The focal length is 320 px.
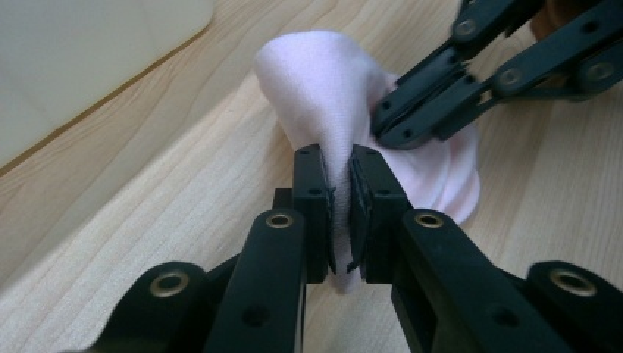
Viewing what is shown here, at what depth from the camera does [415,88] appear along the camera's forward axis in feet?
0.385

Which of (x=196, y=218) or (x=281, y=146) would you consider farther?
(x=281, y=146)

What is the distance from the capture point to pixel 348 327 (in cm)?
11.3

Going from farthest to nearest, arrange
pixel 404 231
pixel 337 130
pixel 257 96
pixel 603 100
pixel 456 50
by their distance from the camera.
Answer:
pixel 603 100
pixel 257 96
pixel 456 50
pixel 337 130
pixel 404 231

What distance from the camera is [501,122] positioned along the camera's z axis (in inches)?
6.82

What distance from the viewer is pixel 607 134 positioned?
177mm

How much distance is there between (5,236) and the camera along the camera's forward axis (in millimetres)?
116

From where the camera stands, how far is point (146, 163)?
137mm

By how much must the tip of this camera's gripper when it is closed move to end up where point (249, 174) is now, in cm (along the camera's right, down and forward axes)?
(-3.7, -0.3, 2.9)

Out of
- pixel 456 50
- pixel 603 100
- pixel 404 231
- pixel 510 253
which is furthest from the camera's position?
pixel 603 100

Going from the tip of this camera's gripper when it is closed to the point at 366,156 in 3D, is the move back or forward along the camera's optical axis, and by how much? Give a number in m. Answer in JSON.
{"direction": "back", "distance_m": 0.021}

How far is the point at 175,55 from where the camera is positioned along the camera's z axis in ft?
0.561

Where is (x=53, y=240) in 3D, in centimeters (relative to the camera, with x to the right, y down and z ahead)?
(-9.5, 2.4, 11.7)

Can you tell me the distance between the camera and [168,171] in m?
0.136

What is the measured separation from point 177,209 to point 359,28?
154 mm

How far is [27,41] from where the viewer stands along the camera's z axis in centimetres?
10.7

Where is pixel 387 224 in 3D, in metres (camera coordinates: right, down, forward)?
(0.018, 0.011, 0.076)

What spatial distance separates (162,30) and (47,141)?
0.235 ft

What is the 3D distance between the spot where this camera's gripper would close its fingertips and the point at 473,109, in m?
0.054

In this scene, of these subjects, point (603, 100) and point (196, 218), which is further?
point (603, 100)

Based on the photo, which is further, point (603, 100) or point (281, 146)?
point (603, 100)

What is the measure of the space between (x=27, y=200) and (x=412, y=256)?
14.4 centimetres

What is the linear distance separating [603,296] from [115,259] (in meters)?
0.136

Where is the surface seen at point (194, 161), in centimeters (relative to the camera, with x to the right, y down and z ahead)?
(-5.1, -0.7, 14.0)

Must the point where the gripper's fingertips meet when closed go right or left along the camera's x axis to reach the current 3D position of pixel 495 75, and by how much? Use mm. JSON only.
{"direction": "right", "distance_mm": 52}

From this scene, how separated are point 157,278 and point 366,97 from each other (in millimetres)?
84

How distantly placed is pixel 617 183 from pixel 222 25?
229 millimetres
